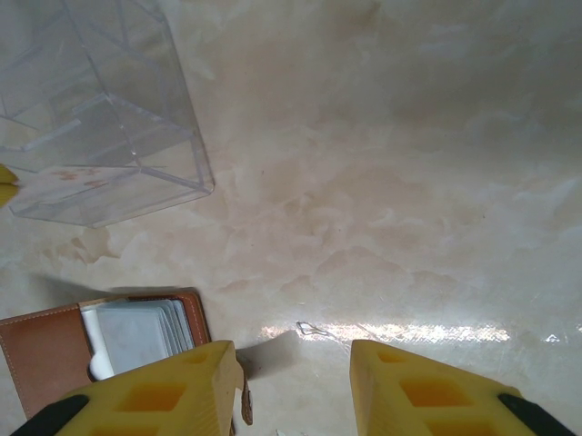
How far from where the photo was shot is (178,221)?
0.21 m

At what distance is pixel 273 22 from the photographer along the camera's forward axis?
0.545 feet

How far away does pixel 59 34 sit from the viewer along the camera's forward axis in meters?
0.22

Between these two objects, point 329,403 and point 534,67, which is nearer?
point 534,67

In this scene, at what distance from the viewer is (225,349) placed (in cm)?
8.3

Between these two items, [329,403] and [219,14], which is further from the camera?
[329,403]

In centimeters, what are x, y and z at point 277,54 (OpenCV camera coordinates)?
(-0.6, -7.9, 16.8)

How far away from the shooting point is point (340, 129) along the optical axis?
0.17 meters

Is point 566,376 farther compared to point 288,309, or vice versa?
point 288,309

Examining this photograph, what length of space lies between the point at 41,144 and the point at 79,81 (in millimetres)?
60

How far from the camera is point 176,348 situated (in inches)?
8.65

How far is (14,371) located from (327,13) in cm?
30.5

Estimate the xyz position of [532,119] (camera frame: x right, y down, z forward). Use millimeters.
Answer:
(93, -39, 136)

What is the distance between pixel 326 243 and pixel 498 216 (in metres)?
0.08

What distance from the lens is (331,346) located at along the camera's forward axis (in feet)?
0.63

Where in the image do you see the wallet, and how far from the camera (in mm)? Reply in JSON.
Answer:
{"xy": [37, 354], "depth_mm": 256}

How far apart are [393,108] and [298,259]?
0.09 m

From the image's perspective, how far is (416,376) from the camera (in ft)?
0.23
